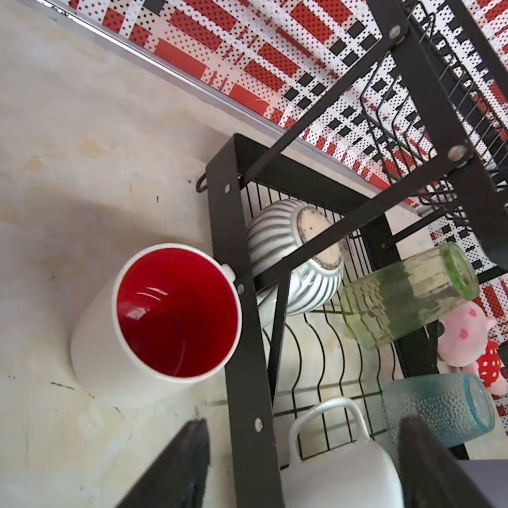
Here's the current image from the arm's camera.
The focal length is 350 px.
How far is the fingertip position from the mug at (291, 222)?
8.4 in

